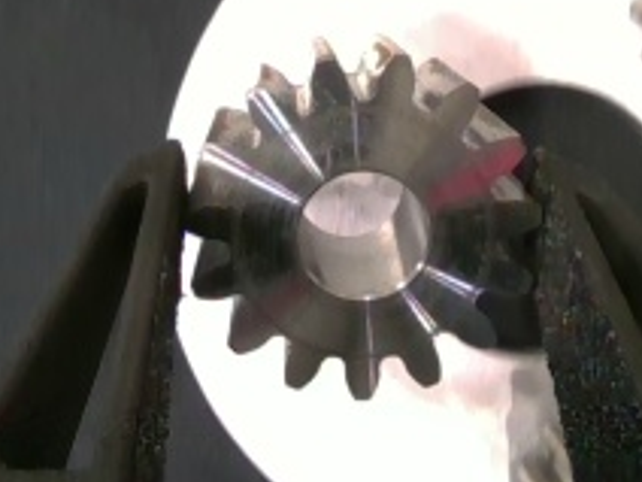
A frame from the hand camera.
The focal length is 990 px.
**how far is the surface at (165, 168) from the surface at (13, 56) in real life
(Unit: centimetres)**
8.1 cm

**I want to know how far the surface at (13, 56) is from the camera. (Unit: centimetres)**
17.7 cm

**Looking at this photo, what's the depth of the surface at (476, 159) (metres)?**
0.113 m

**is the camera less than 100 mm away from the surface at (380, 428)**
No

